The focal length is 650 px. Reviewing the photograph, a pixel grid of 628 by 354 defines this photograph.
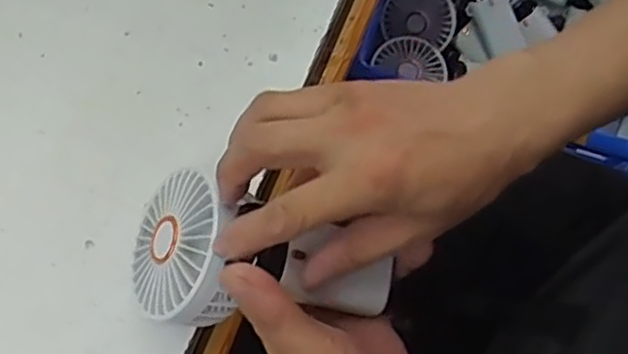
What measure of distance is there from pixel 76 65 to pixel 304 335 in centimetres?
27.1

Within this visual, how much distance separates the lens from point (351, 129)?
0.956 ft

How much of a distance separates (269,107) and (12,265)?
0.225 m

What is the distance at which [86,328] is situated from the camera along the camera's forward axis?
412mm

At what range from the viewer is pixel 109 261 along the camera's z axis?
42.2 centimetres

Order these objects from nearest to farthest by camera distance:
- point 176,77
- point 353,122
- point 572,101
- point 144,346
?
point 353,122, point 572,101, point 144,346, point 176,77

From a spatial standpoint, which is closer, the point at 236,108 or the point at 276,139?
the point at 276,139

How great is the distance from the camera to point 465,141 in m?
0.301

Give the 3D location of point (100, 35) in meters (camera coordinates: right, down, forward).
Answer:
(-0.150, -0.100, 0.461)

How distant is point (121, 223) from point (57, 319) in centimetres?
7.1

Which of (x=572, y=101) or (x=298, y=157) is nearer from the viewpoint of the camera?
(x=298, y=157)

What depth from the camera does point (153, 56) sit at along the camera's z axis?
0.454 metres

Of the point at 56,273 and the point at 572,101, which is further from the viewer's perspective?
the point at 56,273

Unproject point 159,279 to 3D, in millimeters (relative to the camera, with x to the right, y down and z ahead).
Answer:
(-84, 56, 356)

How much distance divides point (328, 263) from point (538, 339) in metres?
0.253

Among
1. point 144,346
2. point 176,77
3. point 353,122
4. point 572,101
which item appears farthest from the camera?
point 176,77

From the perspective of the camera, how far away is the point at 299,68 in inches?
17.80

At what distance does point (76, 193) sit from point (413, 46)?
18.28 inches

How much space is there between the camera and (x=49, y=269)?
0.421 m

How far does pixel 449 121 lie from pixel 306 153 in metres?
0.069

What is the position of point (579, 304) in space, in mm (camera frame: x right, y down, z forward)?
(191, 92, 470)

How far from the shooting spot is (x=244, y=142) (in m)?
0.304

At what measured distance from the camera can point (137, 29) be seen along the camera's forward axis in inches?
18.13
